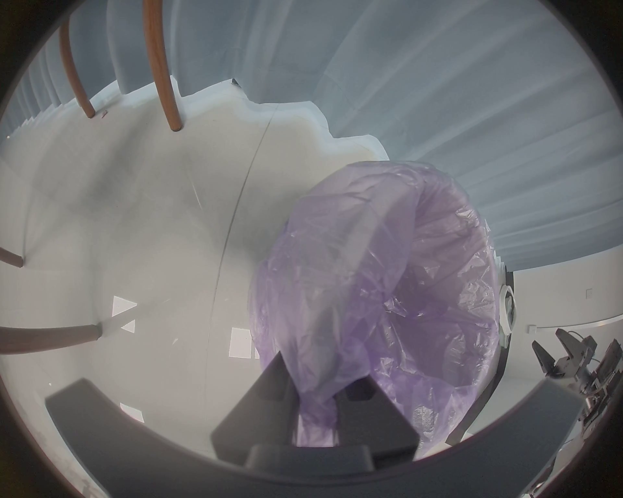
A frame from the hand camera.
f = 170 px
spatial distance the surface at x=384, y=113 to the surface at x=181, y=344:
65cm
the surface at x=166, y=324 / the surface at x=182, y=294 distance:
6cm
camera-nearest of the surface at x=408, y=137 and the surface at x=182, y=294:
the surface at x=182, y=294
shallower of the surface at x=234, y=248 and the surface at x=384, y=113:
the surface at x=234, y=248
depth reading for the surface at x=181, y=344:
21cm
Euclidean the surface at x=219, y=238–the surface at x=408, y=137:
52cm
